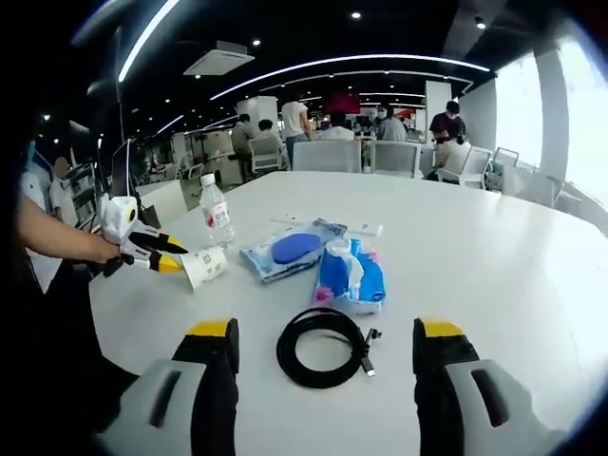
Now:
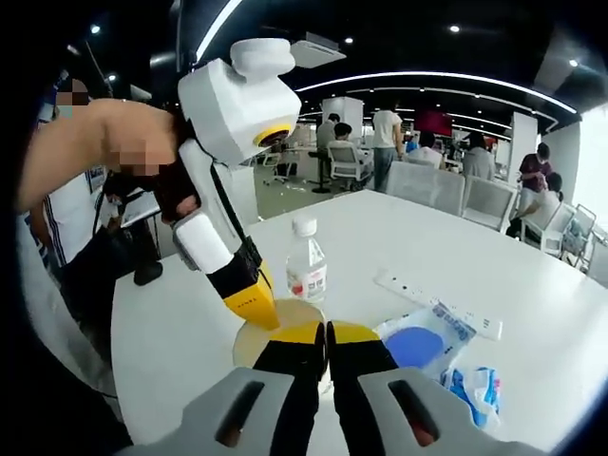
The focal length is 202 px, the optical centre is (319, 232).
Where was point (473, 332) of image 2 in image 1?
[345, 228]
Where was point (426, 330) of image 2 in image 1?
[305, 234]
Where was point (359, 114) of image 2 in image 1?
[274, 110]
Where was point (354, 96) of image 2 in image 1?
[267, 94]
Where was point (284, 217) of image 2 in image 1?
hidden
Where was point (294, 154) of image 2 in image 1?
[215, 162]
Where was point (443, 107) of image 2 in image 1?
[355, 89]
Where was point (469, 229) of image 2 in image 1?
[363, 178]
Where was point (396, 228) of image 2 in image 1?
[294, 189]
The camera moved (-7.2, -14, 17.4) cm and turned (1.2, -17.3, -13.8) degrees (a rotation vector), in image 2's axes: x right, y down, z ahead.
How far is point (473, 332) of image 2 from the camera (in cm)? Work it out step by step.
Same point in image 1: (345, 228)
Lens distortion: too large to triangulate
Estimated depth ≈ 23.1 cm
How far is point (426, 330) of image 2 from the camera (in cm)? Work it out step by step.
Same point in image 1: (305, 234)
Lens distortion: too large to triangulate
Estimated depth ≈ 27.1 cm
